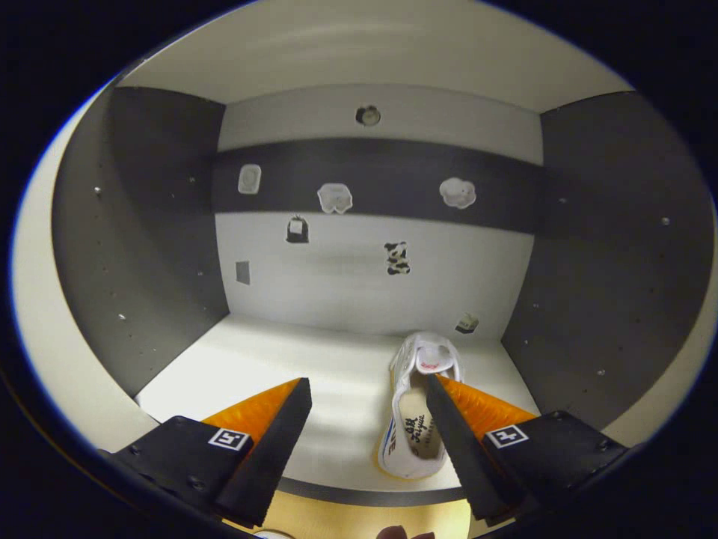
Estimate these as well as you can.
* **more distant: the spot at (220, 229) or the white shoe near (416, 419):** spot at (220, 229)
* **the spot at (245, 142) vs the spot at (349, 452) depth delta (cm):** 12.6
* **sensor-to-shelf near (309, 370) distance (cm):** 28.5
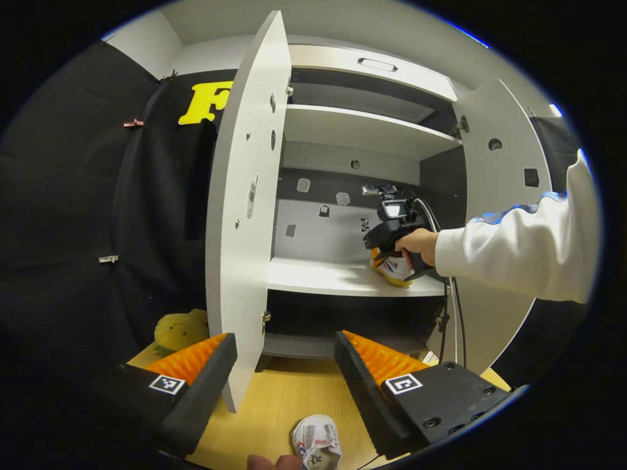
* **more distant: the open shoe cabinet near (364, 202) or the spot at (337, 85):** open shoe cabinet near (364, 202)
* **the spot at (403, 219) vs the spot at (230, 214) depth delta (cm):** 23.5
* **sensor-to-spot at (112, 288) distance (cm):** 56.0
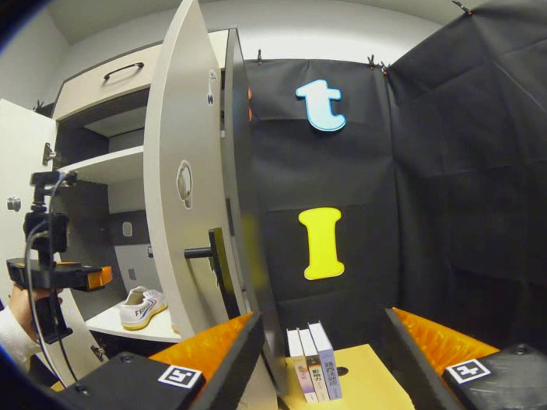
* **more distant: the dark handle near (205, 253) or the spot at (286, 216):** spot at (286, 216)
* **the spot at (159, 340) vs the spot at (256, 320) depth delta (cm):** 30.1
* **sensor-to-spot at (401, 296) distance (cm):** 97.8
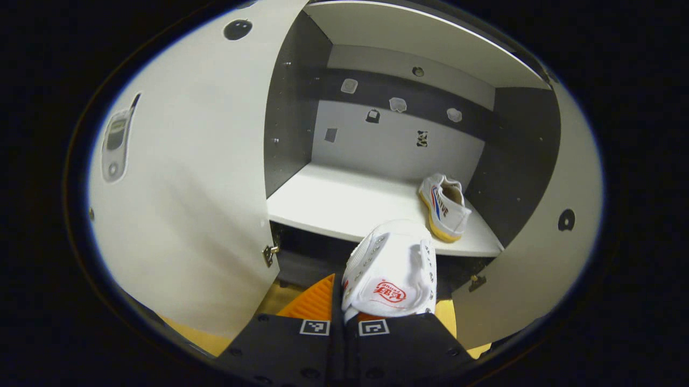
* **more distant: the shelf near (334, 202) or the held shoe near (391, 274):** shelf
* **the spot at (341, 129) vs the spot at (301, 105) depth delta (cm):** 12.3
* **sensor-to-spot at (255, 194) distance (cm):** 21.8
